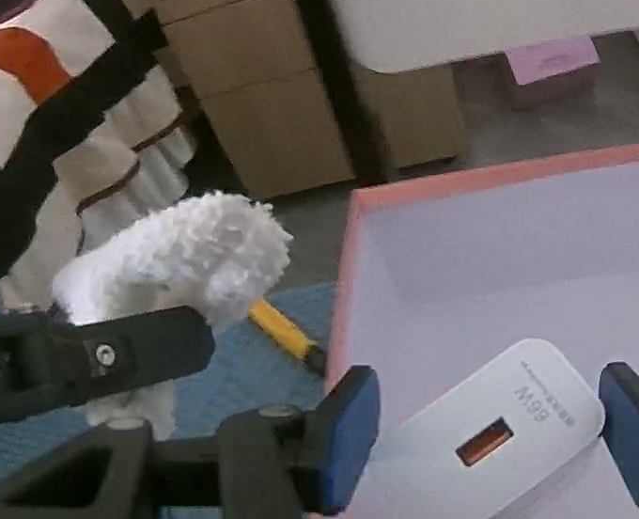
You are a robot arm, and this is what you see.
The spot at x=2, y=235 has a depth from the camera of sixty-nine centimetres.
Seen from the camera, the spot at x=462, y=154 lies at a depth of one hundred nineteen centimetres.
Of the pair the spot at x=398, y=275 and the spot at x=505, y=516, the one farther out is the spot at x=398, y=275.
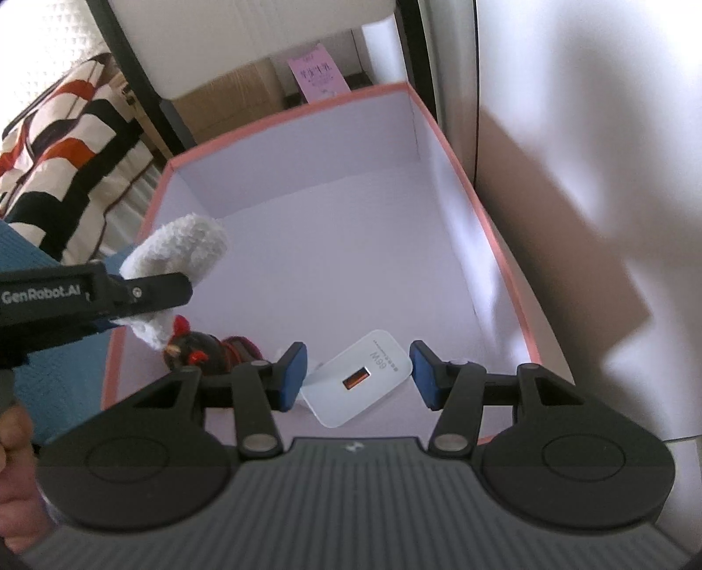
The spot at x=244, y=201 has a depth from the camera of forty centimetres.
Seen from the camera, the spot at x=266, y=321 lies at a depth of thirty-two centimetres.
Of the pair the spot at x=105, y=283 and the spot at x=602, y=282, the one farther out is the spot at x=602, y=282.
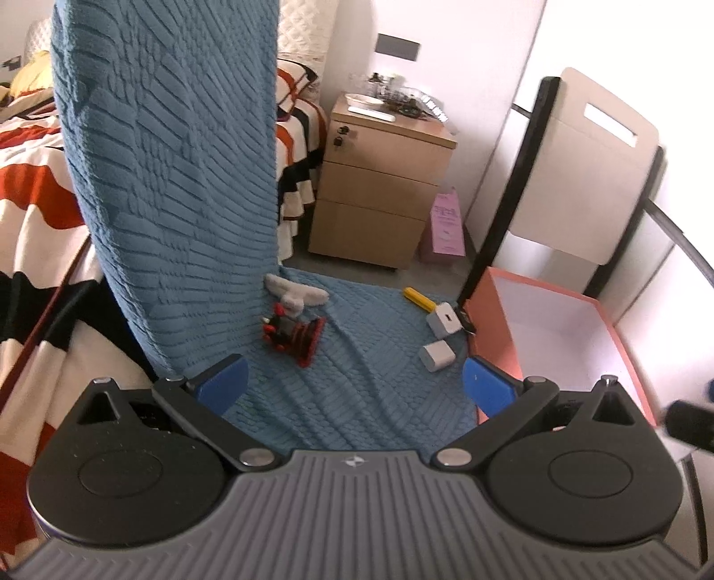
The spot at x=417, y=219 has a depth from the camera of one hundred seventeen centimetres.
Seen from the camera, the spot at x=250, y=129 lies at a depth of thirty-eight centimetres.
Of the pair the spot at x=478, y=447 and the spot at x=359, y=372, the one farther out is the spot at x=359, y=372.
